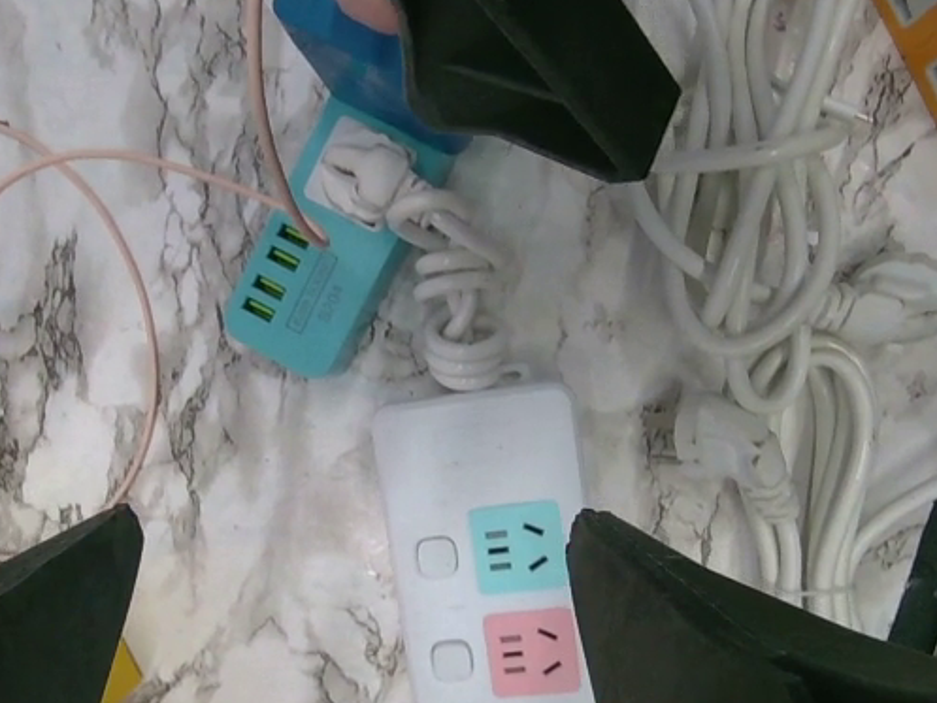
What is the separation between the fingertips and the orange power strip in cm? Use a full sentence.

The orange power strip sits 27.5 cm from the gripper's fingertips.

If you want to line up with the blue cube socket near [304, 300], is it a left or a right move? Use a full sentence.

Horizontally, the blue cube socket near [304, 300] is offset from the gripper to the left.

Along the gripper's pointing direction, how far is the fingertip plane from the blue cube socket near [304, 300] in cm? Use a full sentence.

The gripper's remaining advance to be level with the blue cube socket near [304, 300] is 14.2 cm.

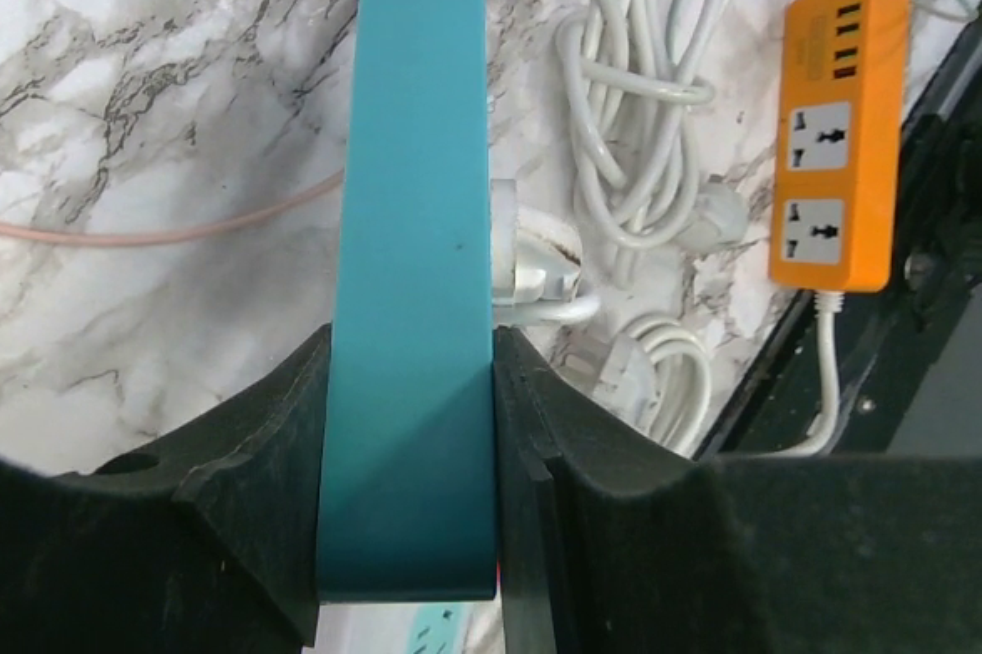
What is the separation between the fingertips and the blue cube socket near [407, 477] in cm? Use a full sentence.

The blue cube socket sits 3.9 cm from the gripper's fingertips.

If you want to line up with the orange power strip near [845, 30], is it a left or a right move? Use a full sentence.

Horizontally, the orange power strip is offset from the gripper to the right.

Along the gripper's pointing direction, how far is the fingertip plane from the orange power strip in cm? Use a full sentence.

The gripper's remaining advance to be level with the orange power strip is 22.1 cm.

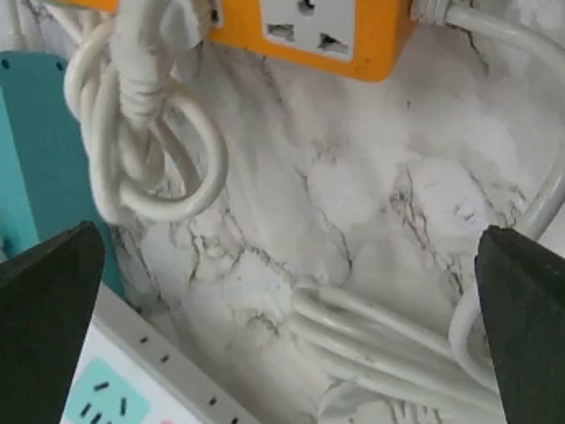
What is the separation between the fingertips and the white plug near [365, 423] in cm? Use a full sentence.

The white plug near [365, 423] sits 14.8 cm from the gripper's fingertips.

